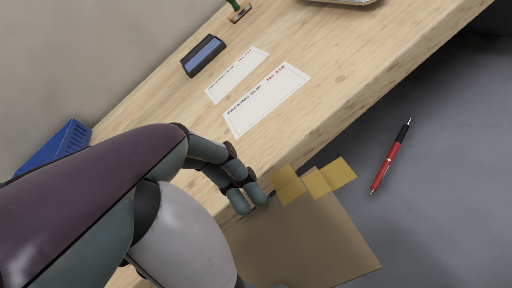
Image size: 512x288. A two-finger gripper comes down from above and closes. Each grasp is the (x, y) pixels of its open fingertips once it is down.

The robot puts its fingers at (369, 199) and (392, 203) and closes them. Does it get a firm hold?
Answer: No

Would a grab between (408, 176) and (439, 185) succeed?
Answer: No

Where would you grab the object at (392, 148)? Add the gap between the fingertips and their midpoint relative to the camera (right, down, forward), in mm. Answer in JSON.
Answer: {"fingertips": [[379, 151], [404, 158]], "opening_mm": 34, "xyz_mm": [200, 16, 342]}

